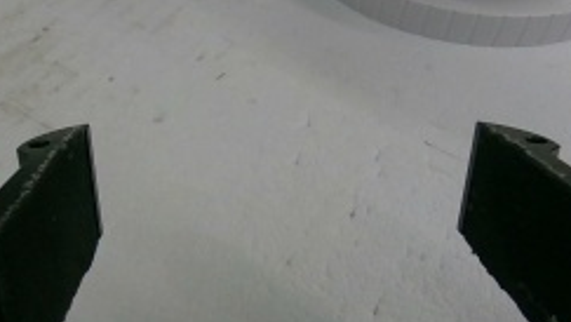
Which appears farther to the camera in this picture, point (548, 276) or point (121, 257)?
point (121, 257)

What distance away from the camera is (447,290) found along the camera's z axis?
0.15 meters

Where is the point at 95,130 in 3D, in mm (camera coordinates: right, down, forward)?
(-70, -11, 184)

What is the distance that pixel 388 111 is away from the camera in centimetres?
19.7

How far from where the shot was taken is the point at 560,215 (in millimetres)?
83

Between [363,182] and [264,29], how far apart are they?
90mm

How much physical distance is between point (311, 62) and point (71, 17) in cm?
11.1

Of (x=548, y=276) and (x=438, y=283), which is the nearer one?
(x=548, y=276)

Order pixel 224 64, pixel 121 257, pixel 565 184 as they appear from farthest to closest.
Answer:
pixel 224 64 → pixel 121 257 → pixel 565 184

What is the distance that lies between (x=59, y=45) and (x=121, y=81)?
38 mm

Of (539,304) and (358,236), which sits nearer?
(539,304)

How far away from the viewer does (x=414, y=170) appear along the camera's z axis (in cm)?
17.9

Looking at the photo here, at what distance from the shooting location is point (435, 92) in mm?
206

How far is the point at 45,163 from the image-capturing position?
0.278ft

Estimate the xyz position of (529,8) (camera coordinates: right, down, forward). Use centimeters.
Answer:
(10.0, -6.3, 22.3)

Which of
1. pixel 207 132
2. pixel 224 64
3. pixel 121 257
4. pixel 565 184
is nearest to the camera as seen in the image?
pixel 565 184

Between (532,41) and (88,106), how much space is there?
7.25 inches

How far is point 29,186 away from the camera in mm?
78

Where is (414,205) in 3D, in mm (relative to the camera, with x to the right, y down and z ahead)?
(41, 15, 170)

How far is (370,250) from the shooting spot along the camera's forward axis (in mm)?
158

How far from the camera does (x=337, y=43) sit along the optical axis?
222 millimetres

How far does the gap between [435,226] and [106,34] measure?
157 millimetres
